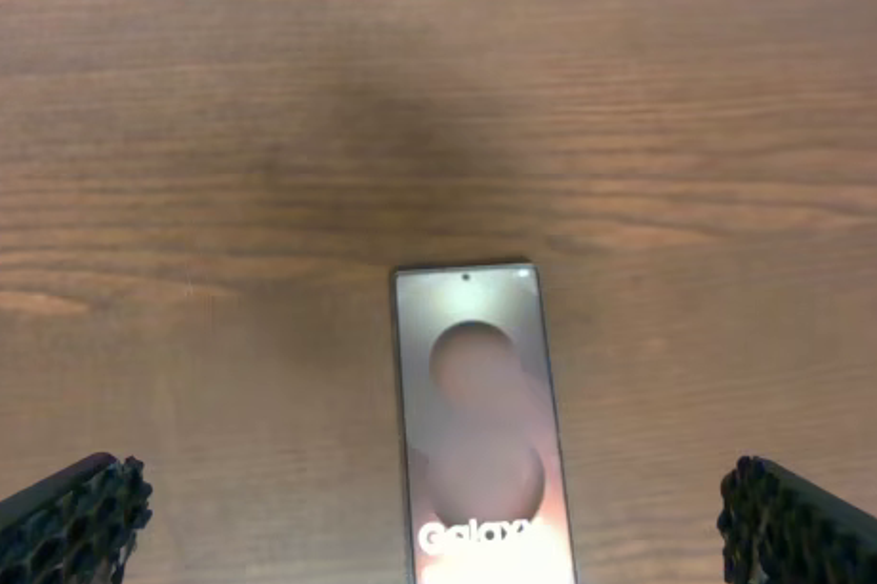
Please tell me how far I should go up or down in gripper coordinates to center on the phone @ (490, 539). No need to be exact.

down: 17 centimetres

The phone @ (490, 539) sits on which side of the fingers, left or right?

right

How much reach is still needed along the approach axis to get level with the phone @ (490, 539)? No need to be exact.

14 centimetres

